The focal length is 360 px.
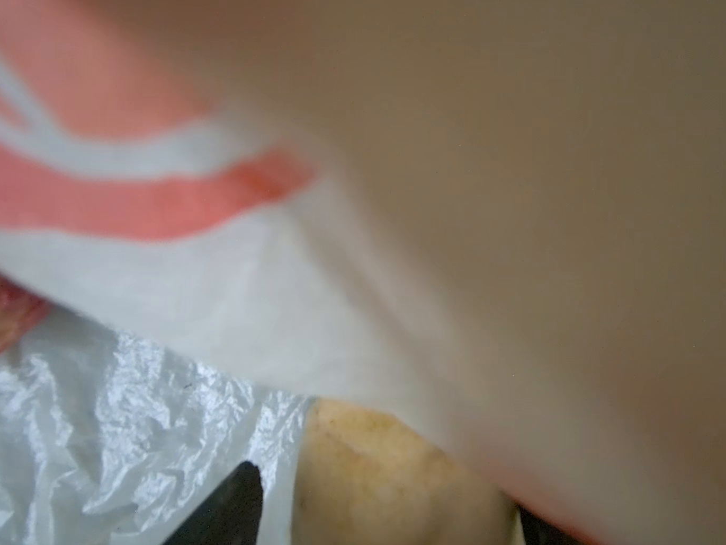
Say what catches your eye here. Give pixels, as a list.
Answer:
- cream fruit (401, 497)

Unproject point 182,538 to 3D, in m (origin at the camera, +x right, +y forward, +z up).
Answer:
(-0.034, 0.070, -0.047)

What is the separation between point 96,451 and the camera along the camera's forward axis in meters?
0.122

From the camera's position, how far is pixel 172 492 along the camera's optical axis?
12.8 cm

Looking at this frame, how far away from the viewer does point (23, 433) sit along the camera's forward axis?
118 millimetres

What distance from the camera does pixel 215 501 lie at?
0.265 ft

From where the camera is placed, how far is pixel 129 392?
12.4 centimetres

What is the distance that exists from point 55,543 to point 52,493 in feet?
0.050

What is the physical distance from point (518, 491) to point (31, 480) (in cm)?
14.4

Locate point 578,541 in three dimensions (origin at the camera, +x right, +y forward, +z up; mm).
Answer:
(42, 65, -49)

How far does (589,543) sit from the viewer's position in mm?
64

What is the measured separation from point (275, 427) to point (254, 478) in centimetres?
4.5

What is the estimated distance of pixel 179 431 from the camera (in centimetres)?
12.8

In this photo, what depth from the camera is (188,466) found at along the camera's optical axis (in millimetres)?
129

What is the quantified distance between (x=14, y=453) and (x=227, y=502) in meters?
0.086
